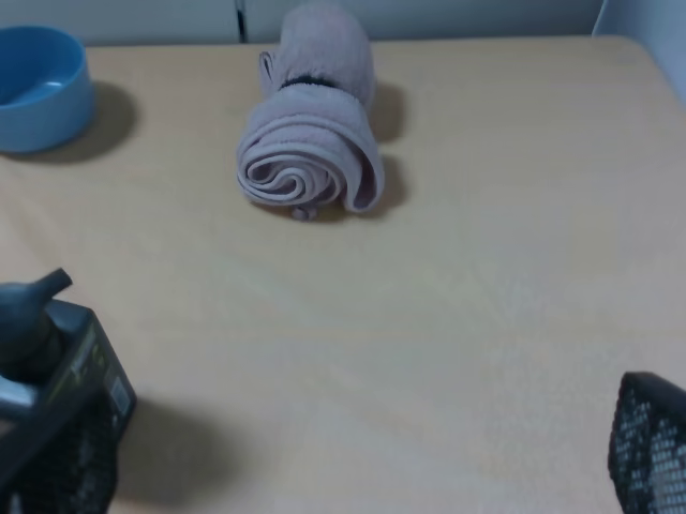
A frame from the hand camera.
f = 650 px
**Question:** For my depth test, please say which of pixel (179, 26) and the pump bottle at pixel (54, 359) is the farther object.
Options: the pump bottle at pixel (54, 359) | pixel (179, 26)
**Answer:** pixel (179, 26)

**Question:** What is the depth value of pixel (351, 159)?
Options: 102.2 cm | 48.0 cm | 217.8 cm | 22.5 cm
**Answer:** 48.0 cm

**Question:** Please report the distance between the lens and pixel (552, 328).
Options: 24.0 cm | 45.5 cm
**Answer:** 45.5 cm

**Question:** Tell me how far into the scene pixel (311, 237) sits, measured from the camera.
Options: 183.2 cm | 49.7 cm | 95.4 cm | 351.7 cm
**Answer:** 49.7 cm

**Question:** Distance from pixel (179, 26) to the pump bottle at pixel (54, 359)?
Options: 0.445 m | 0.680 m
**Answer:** 0.445 m

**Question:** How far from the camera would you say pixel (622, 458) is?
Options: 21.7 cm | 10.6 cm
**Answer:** 10.6 cm

